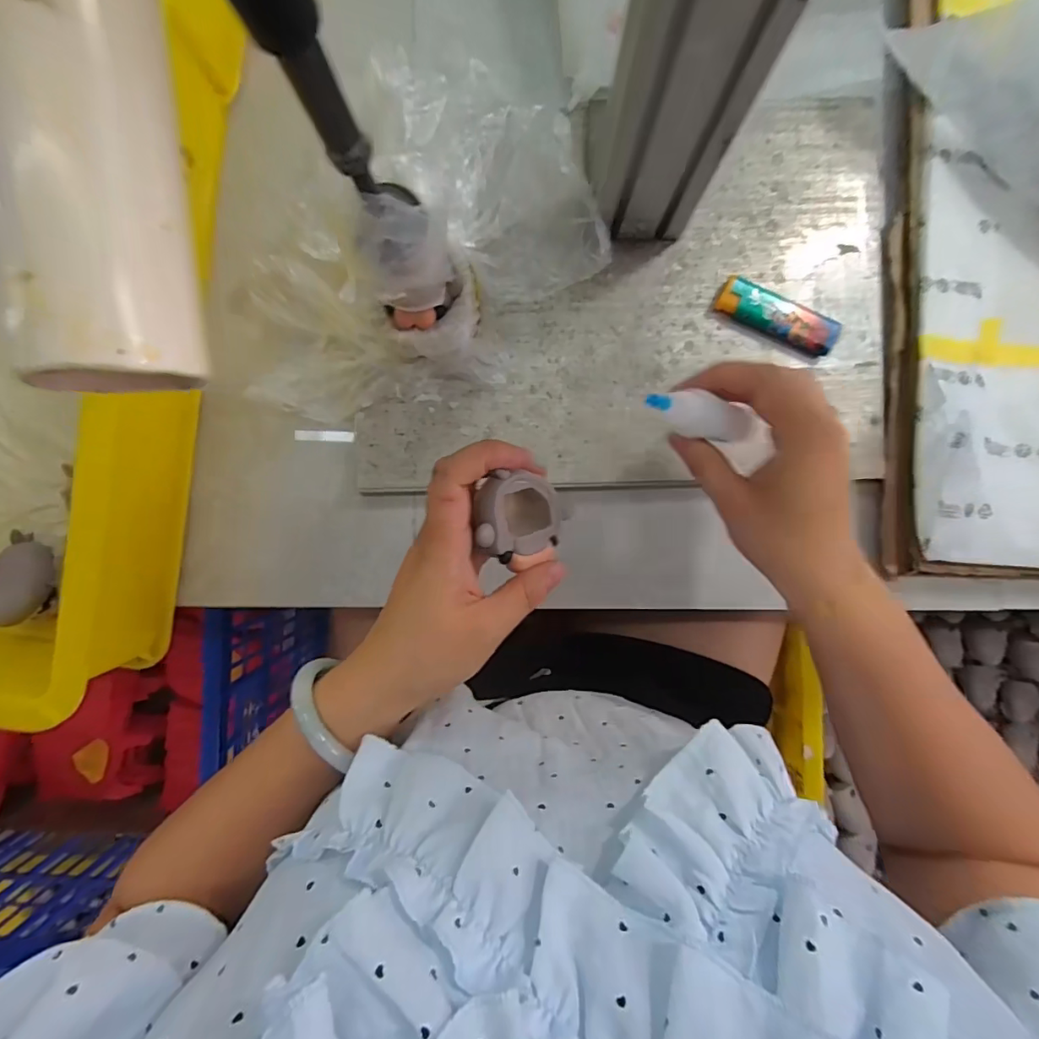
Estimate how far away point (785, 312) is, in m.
0.33
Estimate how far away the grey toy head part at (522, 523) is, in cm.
25.7
